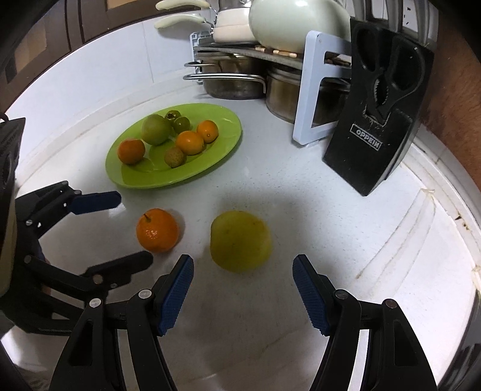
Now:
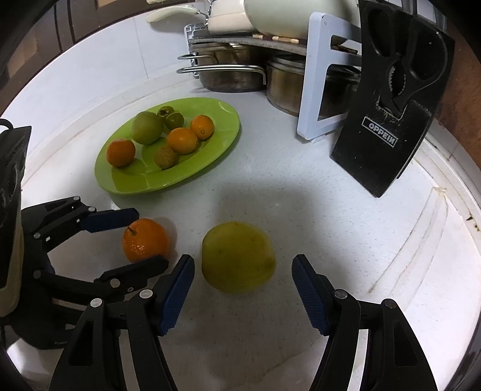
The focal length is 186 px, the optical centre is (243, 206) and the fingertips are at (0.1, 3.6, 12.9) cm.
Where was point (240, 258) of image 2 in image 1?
[244, 237]
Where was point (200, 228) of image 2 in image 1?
[206, 218]
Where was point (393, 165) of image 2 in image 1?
[378, 167]
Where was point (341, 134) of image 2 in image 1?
[331, 140]
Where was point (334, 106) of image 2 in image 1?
[327, 114]
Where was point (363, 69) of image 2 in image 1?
[352, 82]
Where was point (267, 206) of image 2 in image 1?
[265, 201]
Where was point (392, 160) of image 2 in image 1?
[377, 162]
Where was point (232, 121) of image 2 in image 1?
[234, 127]
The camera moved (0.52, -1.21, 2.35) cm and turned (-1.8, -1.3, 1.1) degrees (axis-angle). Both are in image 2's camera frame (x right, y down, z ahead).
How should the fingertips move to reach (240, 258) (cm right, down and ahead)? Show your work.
Match in image 1: (244, 237)
Lens distortion: small
Without the rotation = (244, 237) rotated by (1.8, 1.3, -1.1) degrees = (249, 231)
Disparity in y = 231 - 258 = -27 px
Pixels from centre = 231 - 206 = 25 px
Depth = (focal length · move down - pixels from centre · move ahead) / disparity = (186 · (-1.21) - 25 · 2.35) / (-27) = (-225.06 - 58.75) / (-27) = -283.81 / (-27) = 10.5 cm
Right of the camera = (x - centre x) · depth / focal length = (240 - 243) · 10.5 / 186 = -0.2 cm
Down from the camera = (y - centre y) · depth / focal length = (258 - 206) · 10.5 / 186 = 2.9 cm
From the fingertips = (right, down, depth) - fingertips = (-0.2, 2.9, 10.5) - (0.1, 3.6, 12.9) = (-0.3, -0.7, -2.4) cm
Between the fingers? maybe
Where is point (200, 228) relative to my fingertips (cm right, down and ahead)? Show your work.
Match in image 1: (206, 218)
Lens distortion: small
Without the rotation = (206, 218) rotated by (1.8, 1.3, -1.1) degrees = (211, 213)
Disparity in y = 213 - 228 = -15 px
Pixels from centre = 213 - 206 = 7 px
Depth = (focal length · move down - pixels from centre · move ahead) / disparity = (186 · (-1.21) - 7 · 2.35) / (-15) = (-225.06 - 16.45) / (-15) = -241.51 / (-15) = 16.1 cm
Right of the camera = (x - centre x) · depth / focal length = (200 - 243) · 16.1 / 186 = -3.7 cm
Down from the camera = (y - centre y) · depth / focal length = (228 - 206) · 16.1 / 186 = 1.9 cm
From the fingertips = (right, down, depth) - fingertips = (-3.7, 1.9, 16.1) - (0.1, 3.6, 12.9) = (-3.8, -1.7, 3.2) cm
Between the fingers? no
